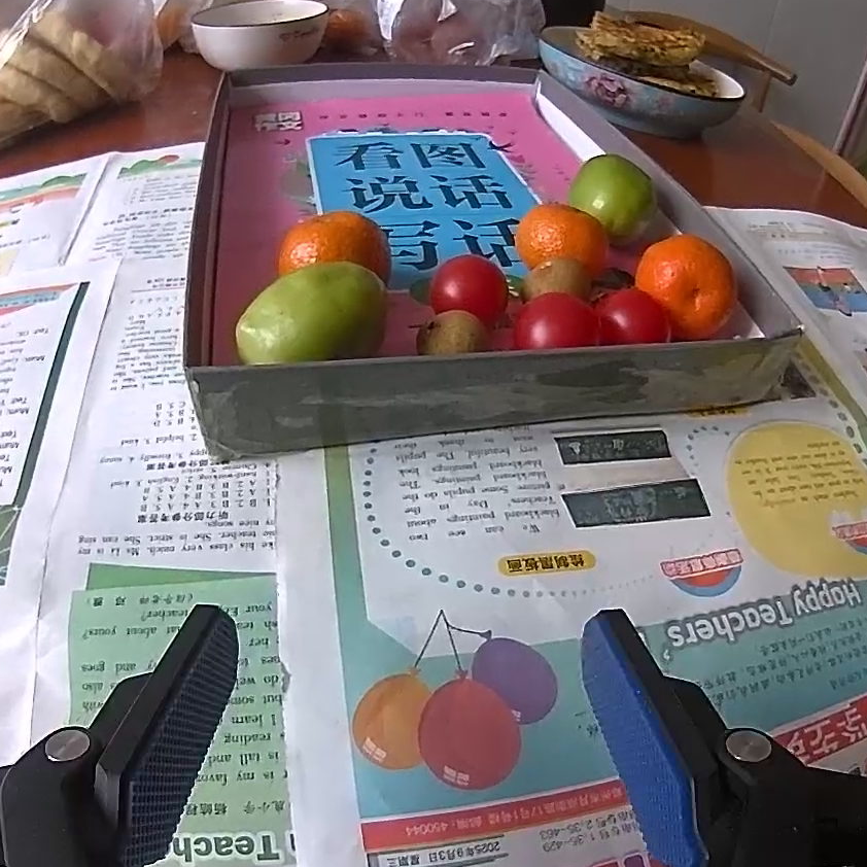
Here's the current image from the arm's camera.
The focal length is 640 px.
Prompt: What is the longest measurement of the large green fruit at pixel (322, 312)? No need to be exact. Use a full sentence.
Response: The maximum extent of the large green fruit at pixel (322, 312) is roughly 45 mm.

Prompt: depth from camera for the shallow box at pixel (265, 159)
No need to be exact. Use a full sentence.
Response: The z-distance from the camera to the shallow box at pixel (265, 159) is 321 mm.

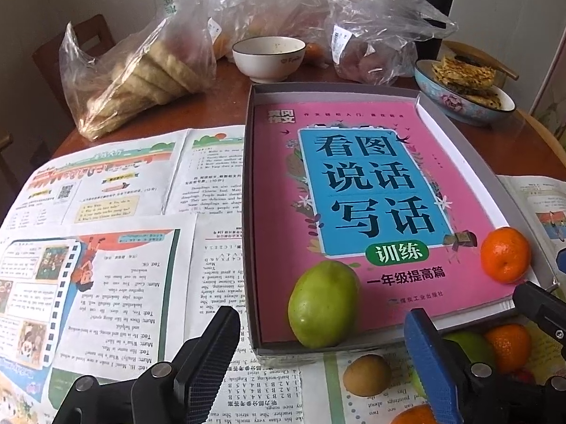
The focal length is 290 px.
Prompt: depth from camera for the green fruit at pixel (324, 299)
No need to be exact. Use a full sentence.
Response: The z-distance from the camera to the green fruit at pixel (324, 299) is 142 mm.

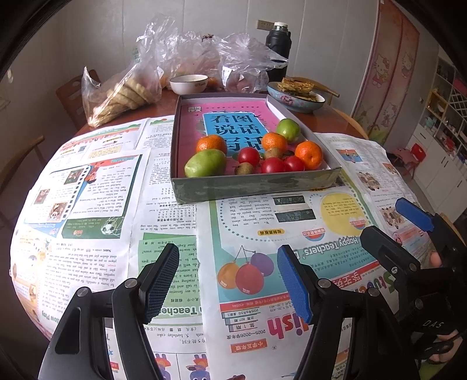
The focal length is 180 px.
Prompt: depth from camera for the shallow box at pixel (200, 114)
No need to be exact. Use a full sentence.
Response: The z-distance from the camera to the shallow box at pixel (200, 114) is 351 mm.

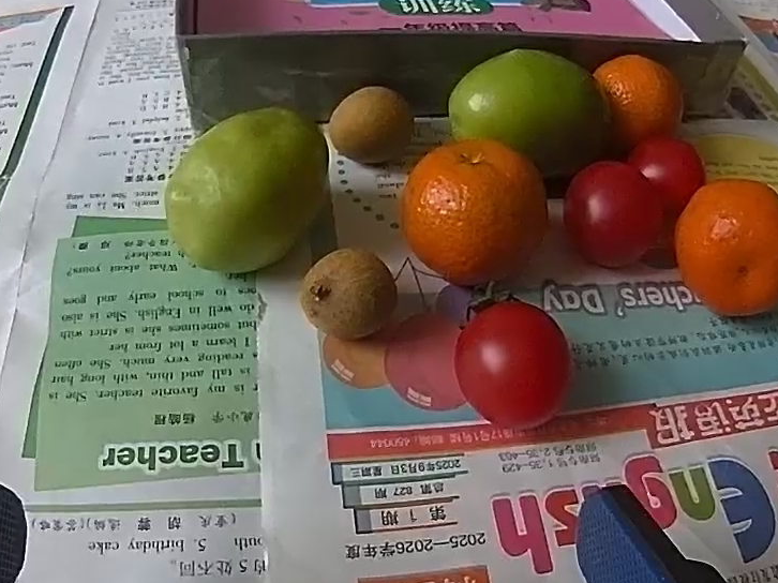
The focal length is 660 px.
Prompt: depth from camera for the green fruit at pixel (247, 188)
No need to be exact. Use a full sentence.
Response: The z-distance from the camera to the green fruit at pixel (247, 188) is 166 mm.

